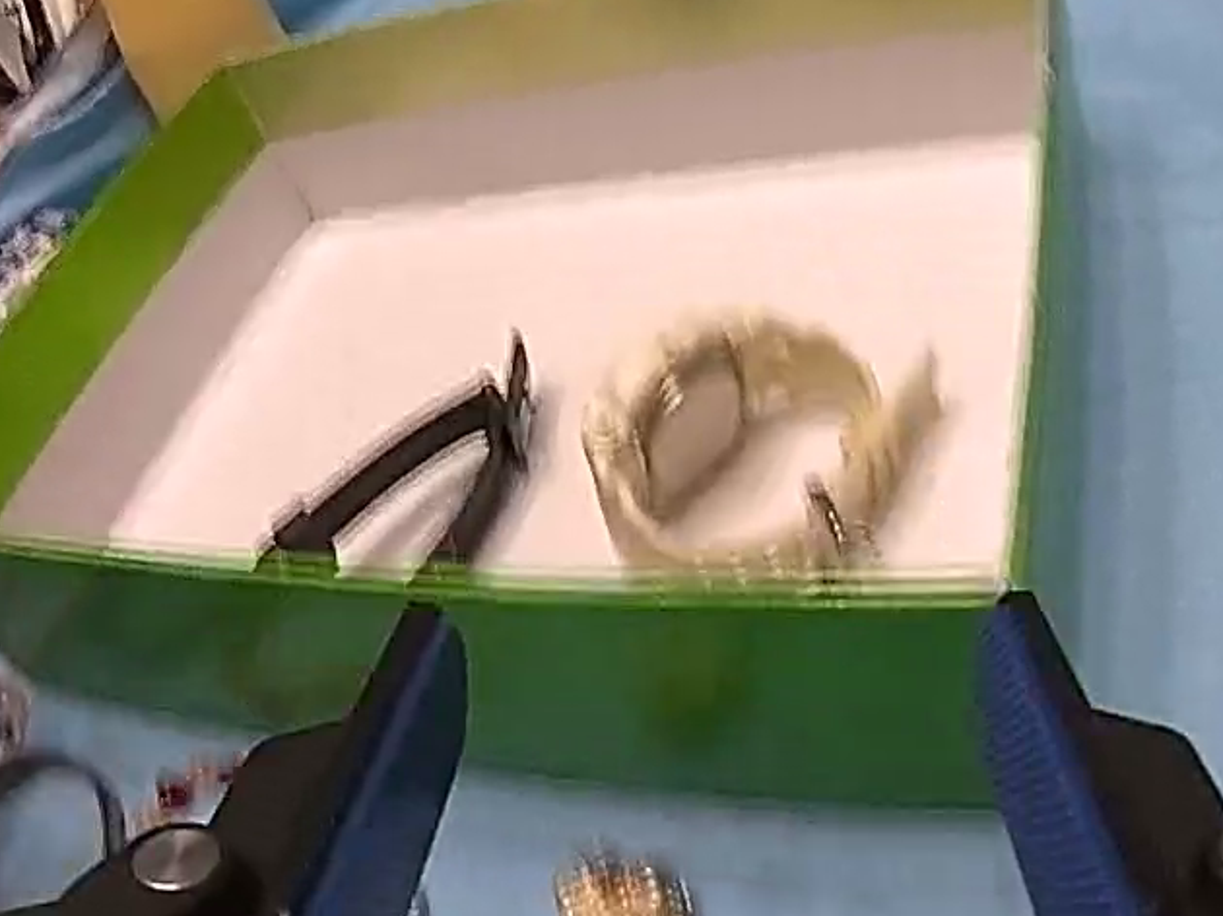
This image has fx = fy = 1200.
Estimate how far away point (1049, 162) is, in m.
0.204
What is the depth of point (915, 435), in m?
0.254
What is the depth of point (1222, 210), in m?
0.287
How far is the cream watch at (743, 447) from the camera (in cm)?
24.4
